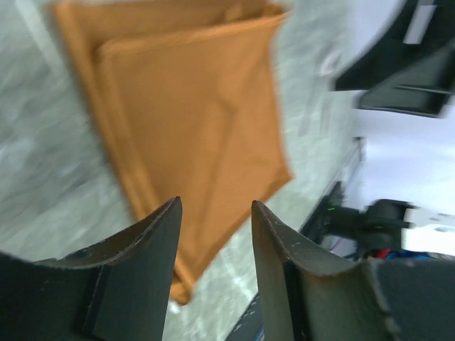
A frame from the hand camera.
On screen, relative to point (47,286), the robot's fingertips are higher.
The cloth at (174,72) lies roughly 0.142 m from the fingertips.
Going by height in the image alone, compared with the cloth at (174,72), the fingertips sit lower.
